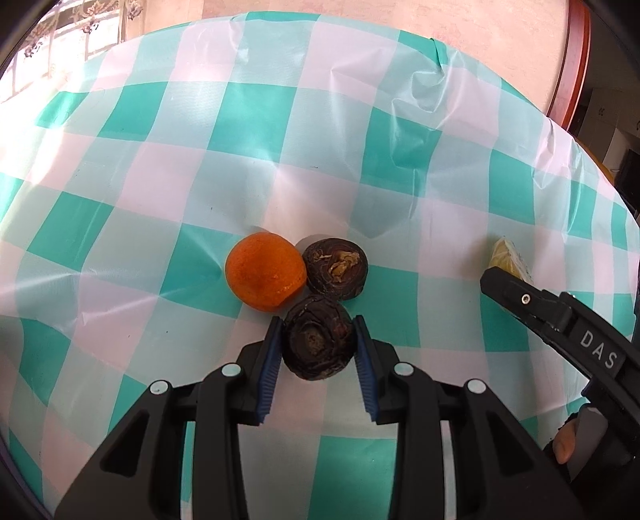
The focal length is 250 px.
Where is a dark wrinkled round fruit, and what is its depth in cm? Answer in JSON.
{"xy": [319, 338], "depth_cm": 10.2}
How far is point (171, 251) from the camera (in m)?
0.14
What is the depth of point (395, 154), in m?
0.15
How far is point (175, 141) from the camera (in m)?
0.14
